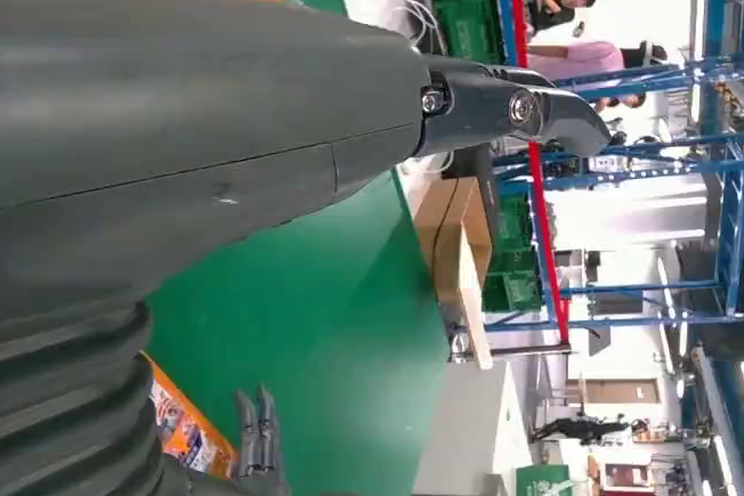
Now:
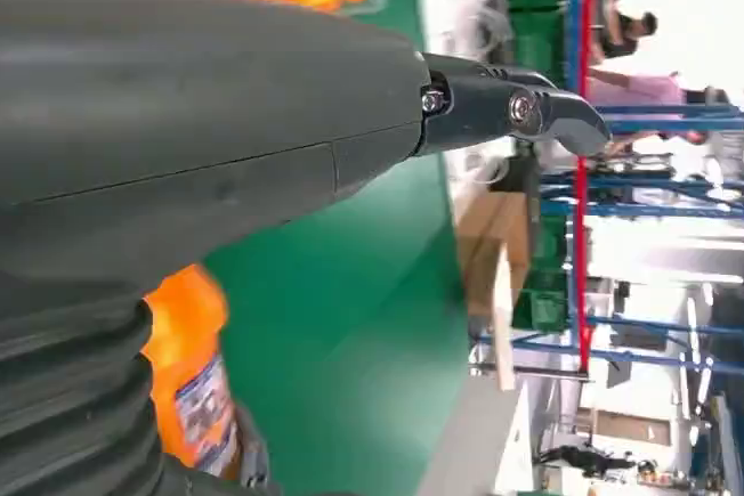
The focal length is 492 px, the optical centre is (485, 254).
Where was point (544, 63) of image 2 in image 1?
[479, 45]
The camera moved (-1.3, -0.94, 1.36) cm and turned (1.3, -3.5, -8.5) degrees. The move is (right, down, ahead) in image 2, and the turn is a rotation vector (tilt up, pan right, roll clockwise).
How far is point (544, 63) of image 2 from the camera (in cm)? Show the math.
Match in image 1: (479, 45)
Lens distortion: small
With the camera's turn undone = (479, 45) rotated by (-1.3, 3.5, 8.5) degrees = (539, 61)
Disparity in x = 539 - 544 = -5 px, too small to triangulate
Depth by eye ~ 222.5 cm
